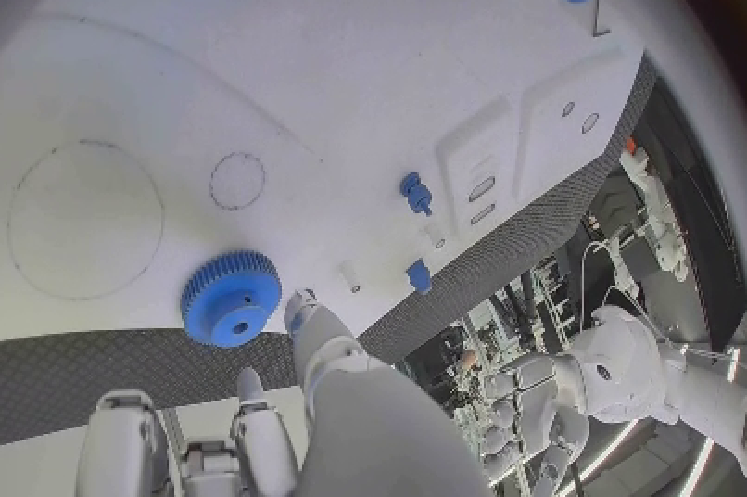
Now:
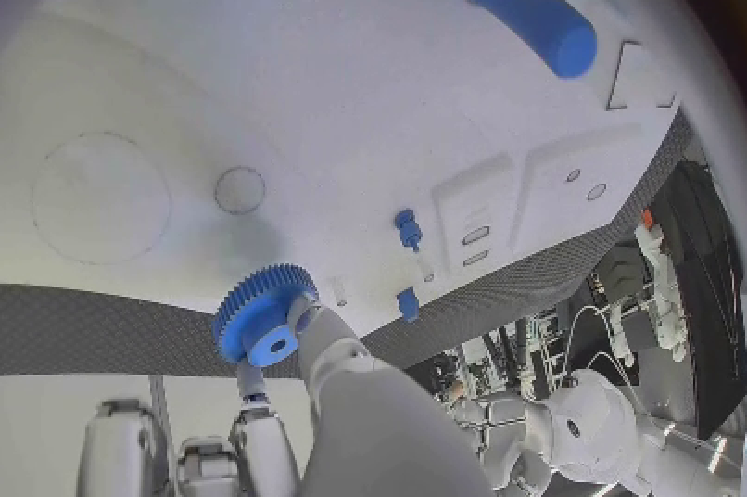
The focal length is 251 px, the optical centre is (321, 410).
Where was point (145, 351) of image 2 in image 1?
[156, 385]
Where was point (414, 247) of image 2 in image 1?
[426, 211]
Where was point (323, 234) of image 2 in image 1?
[330, 216]
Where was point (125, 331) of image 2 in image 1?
[131, 367]
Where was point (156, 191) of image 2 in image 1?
[145, 200]
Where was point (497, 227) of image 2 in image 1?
[501, 176]
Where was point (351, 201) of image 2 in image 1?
[355, 173]
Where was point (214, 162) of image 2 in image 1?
[205, 153]
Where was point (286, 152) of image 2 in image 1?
[283, 128]
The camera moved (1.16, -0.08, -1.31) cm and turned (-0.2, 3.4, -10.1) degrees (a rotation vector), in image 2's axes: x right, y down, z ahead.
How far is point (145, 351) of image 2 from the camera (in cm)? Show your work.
Match in image 1: (156, 385)
Lens distortion: too large to triangulate
Depth ≈ 19.6 cm
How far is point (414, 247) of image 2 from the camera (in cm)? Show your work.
Match in image 1: (426, 211)
Lens distortion: too large to triangulate
Depth ≈ 14.3 cm
